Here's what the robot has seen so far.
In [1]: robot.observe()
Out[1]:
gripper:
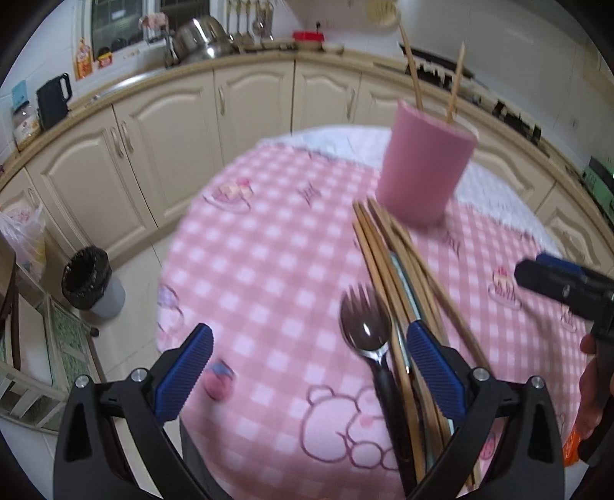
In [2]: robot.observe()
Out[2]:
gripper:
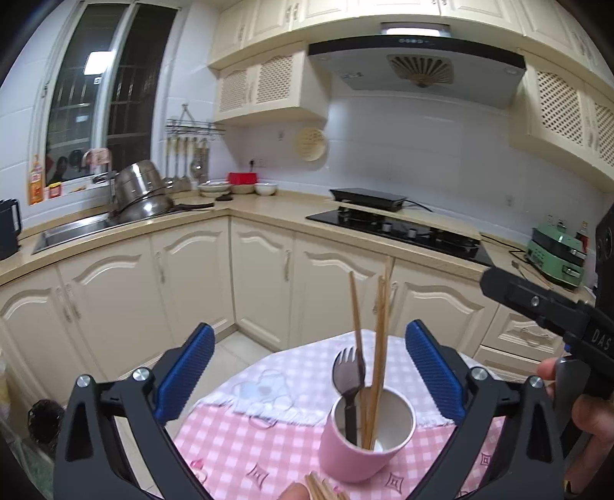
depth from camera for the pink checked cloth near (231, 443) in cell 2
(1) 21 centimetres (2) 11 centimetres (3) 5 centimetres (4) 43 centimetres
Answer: (1)
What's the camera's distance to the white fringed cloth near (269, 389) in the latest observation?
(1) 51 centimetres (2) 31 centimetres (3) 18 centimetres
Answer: (2)
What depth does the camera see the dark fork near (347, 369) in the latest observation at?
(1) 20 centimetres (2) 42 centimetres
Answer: (1)
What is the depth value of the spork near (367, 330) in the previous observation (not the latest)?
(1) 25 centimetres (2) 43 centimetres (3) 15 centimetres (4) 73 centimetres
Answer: (3)
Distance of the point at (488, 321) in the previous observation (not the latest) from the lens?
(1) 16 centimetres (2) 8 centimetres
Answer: (1)
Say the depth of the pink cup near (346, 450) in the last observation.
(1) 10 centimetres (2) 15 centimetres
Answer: (2)
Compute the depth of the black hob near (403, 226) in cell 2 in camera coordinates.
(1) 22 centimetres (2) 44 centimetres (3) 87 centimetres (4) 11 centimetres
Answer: (3)
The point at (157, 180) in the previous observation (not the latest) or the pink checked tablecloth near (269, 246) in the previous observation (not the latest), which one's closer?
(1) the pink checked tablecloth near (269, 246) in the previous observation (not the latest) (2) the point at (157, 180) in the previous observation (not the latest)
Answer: (1)
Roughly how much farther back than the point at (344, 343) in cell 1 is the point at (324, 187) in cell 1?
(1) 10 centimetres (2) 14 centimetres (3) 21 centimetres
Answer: (1)
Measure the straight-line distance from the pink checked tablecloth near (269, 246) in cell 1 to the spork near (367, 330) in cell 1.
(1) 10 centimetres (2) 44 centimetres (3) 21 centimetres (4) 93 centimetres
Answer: (1)
